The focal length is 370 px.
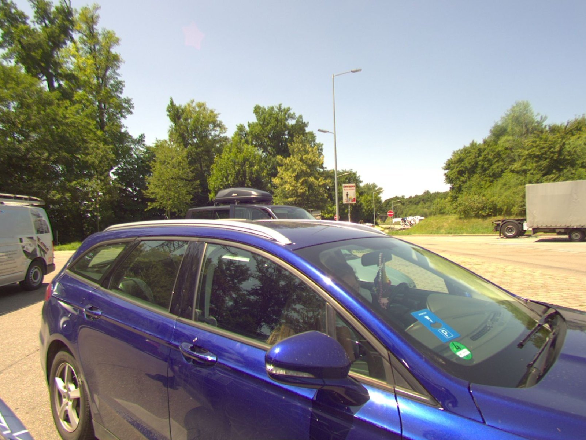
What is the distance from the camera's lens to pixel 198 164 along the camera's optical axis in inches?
1792

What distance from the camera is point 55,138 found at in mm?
29122

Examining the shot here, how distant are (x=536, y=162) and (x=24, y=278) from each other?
43.6m

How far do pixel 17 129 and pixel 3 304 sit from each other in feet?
89.7

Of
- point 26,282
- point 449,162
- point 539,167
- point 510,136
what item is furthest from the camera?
point 449,162

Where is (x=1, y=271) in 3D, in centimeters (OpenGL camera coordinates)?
(-574, -98, -700)

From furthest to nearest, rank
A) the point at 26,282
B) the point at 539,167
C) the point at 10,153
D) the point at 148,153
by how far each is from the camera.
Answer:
the point at 148,153, the point at 539,167, the point at 10,153, the point at 26,282

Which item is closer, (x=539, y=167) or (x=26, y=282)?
(x=26, y=282)

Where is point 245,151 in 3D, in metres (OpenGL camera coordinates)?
(-4.73, 6.51, -35.72)

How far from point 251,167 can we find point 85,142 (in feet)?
47.9

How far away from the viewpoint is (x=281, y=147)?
72.5 meters

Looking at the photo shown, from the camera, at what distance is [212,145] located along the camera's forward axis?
5034 centimetres

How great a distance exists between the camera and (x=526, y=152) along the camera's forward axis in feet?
129

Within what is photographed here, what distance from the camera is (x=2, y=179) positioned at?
23309 millimetres

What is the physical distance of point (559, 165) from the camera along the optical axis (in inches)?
1395

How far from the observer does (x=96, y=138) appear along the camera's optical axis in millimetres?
30808

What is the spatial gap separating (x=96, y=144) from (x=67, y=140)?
259cm

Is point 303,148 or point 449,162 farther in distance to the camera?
point 449,162

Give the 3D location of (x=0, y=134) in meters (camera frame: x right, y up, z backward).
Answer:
(-19.38, 5.53, -23.50)

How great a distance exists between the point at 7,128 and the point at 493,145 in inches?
2099

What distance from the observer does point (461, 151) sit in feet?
167

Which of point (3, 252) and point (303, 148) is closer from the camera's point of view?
point (3, 252)

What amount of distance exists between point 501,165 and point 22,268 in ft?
163
